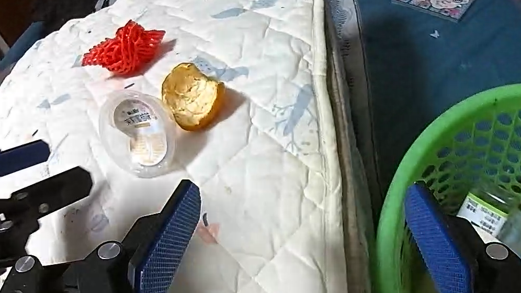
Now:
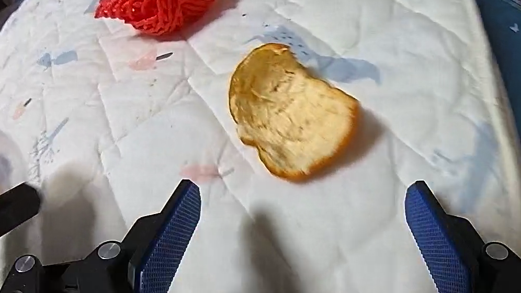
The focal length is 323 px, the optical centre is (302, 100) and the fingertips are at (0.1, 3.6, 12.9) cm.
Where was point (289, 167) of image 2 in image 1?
[190, 123]
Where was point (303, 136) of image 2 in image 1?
[203, 111]
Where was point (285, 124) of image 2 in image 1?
[194, 107]
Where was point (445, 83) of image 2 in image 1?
[285, 68]
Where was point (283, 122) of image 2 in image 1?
[193, 106]
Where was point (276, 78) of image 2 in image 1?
[190, 84]
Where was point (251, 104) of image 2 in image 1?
[175, 99]
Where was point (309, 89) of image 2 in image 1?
[208, 86]
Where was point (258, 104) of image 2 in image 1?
[179, 99]
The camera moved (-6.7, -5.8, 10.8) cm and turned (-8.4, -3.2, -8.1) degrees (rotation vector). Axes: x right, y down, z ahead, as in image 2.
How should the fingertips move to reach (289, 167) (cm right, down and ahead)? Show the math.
Same point in image 1: (190, 123)
Lens distortion: small
With the camera's turn undone = (190, 123) rotated by (8.4, 3.2, 8.1) degrees = (211, 61)
Disparity in y = 61 − 167 = -106 px
Pixels from centre = 61 − 100 = -39 px
Depth = (focal length × move down − pixels from centre × move ahead) ÷ disparity = (323 × (-5.8) − (-39) × 10.8) ÷ (-106) = (-1873.4 − (-421.2)) ÷ (-106) = -1452.2 ÷ (-106) = 13.7 cm
Right of the camera = (x − centre x) × depth ÷ focal length = (289 − 302) × 13.7 ÷ 323 = -0.6 cm
Down from the camera = (y − centre y) × depth ÷ focal length = (167 − 100) × 13.7 ÷ 323 = 2.8 cm
Offset = (right, down, depth) − fingertips = (-0.6, 2.8, 13.7) − (0.1, 3.6, 12.9) = (-0.7, -0.8, 0.8) cm
Would closing now pinch that exact spot? maybe
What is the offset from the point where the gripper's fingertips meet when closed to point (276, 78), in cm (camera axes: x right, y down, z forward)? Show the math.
Same point in image 1: (190, 84)
Lens distortion: too large to triangulate
Depth by eye ≈ 16.9 cm
Right of the camera = (x − centre x) × depth ÷ focal length = (276 − 302) × 16.9 ÷ 323 = -1.4 cm
Down from the camera = (y − centre y) × depth ÷ focal length = (78 − 100) × 16.9 ÷ 323 = -1.2 cm
Offset = (right, down, depth) − fingertips = (-1.4, -1.2, 16.9) − (0.1, 3.6, 12.9) = (-1.5, -4.8, 4.0) cm
Would closing now pinch that exact spot? no
